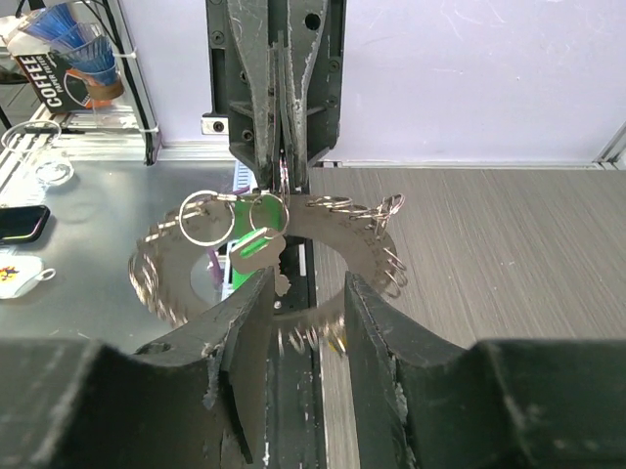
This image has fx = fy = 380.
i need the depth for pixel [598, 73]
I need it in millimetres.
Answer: ~741 mm
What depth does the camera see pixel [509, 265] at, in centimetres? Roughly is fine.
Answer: ~64 cm
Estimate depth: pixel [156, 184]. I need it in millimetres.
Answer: ~708 mm
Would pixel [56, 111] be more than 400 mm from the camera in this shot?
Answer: Yes
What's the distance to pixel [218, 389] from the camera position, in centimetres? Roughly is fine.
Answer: ~7 cm
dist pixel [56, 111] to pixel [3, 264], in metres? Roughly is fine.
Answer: ~0.43 m
